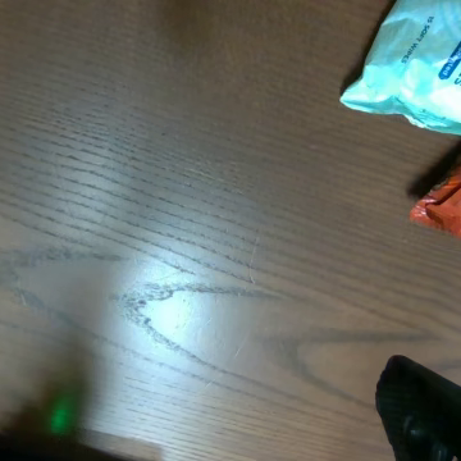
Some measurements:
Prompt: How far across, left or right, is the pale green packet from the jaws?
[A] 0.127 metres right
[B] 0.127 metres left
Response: A

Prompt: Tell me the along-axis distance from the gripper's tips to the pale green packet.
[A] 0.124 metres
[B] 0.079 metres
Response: A

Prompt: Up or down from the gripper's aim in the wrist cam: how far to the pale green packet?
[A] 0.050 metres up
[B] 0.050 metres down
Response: A

